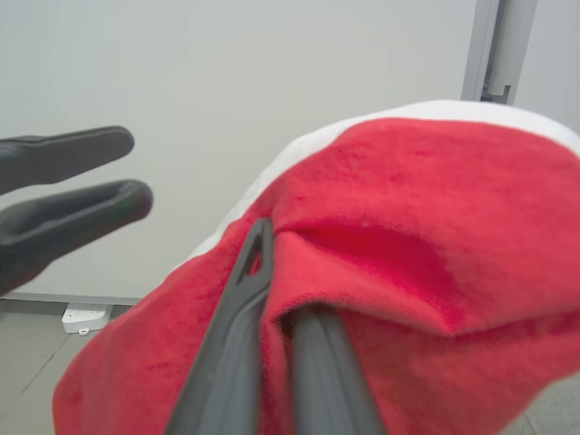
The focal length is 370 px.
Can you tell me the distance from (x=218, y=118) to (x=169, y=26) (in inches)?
5.77

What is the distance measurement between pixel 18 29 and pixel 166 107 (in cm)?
24.7

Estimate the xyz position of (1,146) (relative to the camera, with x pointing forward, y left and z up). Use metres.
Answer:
(0.099, 0.082, 0.020)

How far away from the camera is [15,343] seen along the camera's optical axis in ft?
2.453

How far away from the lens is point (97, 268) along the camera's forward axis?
0.725m

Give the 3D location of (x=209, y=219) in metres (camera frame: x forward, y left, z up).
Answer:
(0.657, 0.147, -0.004)

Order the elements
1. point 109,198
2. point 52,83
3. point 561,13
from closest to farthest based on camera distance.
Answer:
point 109,198 < point 561,13 < point 52,83

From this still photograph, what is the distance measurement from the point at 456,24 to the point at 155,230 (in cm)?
58.9

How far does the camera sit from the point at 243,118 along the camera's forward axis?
22.37 inches

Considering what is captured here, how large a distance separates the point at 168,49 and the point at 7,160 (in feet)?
1.626

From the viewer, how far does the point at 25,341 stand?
75.5cm

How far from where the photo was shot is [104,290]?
753 millimetres

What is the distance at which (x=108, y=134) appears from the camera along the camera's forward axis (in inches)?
4.32

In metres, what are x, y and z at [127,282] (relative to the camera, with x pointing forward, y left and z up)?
(0.739, 0.335, -0.134)

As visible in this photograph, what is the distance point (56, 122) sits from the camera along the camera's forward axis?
58.6 cm

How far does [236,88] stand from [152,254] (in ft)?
1.180

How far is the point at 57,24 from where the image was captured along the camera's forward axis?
20.28 inches

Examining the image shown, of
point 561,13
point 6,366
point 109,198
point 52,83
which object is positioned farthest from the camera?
point 6,366

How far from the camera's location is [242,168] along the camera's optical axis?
607mm

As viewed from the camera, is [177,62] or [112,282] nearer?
[177,62]

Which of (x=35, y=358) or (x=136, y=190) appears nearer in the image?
(x=136, y=190)

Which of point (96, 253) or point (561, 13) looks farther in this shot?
point (96, 253)
